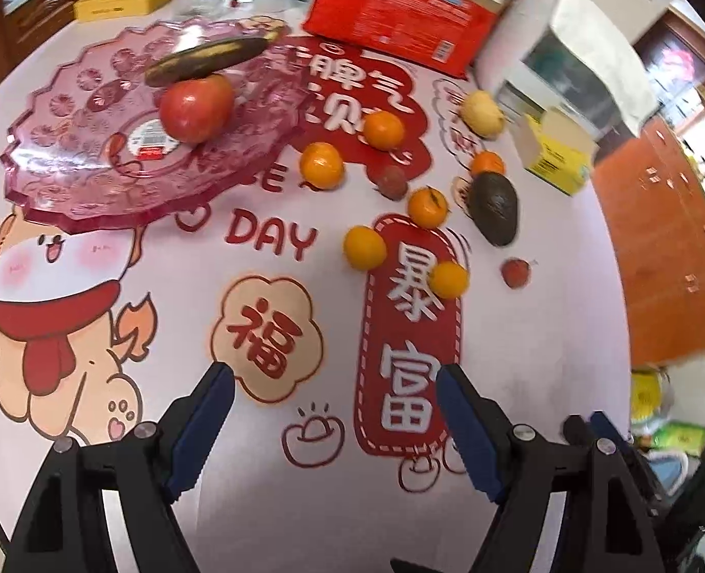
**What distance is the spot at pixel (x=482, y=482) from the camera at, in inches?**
Estimated at 2.7 inches.

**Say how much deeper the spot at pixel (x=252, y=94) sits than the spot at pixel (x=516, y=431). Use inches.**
It's 6.6 inches deeper.

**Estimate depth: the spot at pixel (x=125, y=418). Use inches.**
Estimated at 6.2 inches.

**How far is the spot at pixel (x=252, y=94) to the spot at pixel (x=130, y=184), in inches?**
The distance is about 5.4 inches.

